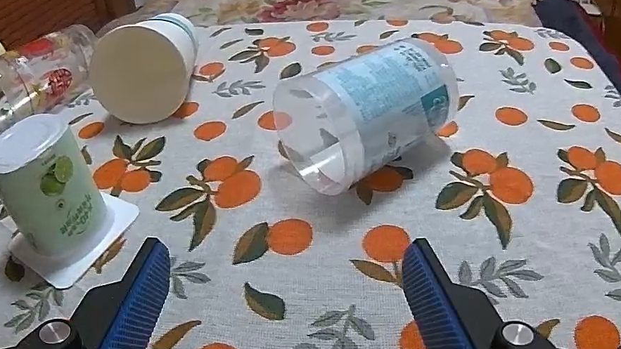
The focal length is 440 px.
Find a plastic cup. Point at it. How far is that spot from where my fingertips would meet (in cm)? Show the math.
Where the fingertips would meet: at (290, 257), depth ≈ 12.9 cm
Plastic cup: at (344, 119), depth ≈ 18.0 cm
Ahead = object depth - fingertip depth = 18.0 - 12.9 = 5.1 cm
Right of the fingertips ≈ 2.3 cm
Down from the fingertips ≈ -4.4 cm
Total distance = sqrt(ahead^2 + right^2 + down^2) = sqrt(5.1^2 + 2.3^2 + (-4.4)^2) = 7.1 cm
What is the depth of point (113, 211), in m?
0.22
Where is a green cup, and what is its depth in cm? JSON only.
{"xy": [36, 167], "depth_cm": 16.3}
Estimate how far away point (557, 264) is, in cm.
15.3
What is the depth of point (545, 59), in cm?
29.5
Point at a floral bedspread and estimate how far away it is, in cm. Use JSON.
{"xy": [208, 5], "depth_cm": 134.7}
